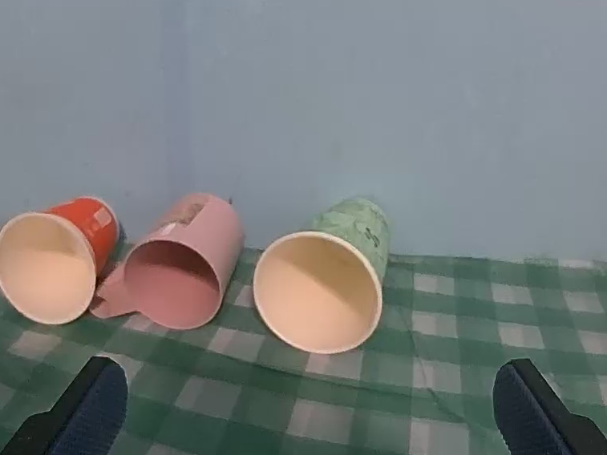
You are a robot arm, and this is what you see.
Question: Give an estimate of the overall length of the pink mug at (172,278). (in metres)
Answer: 0.108 m

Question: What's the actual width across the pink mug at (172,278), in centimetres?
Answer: 7.4 cm

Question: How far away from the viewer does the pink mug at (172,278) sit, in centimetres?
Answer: 36.5 cm

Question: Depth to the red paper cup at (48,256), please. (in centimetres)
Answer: 35.7 cm

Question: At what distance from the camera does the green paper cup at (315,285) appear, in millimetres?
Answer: 371 mm

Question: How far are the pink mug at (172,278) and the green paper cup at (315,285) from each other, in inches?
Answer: 4.3 in

